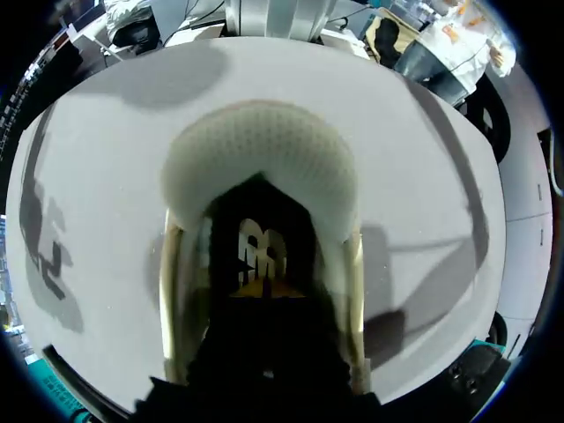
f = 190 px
The surface at (125, 202) vs the surface at (163, 302): how much deeper into the scene is the first?

7.8 cm.

camera to the surface at (155, 291) longer than camera to the surface at (365, 258)? Return a boolean.

False

Please tell me the depth of the surface at (142, 338) as seen from the camera.

11.4 cm.

Please report the distance between the lens and the surface at (159, 189).

13.7 cm.

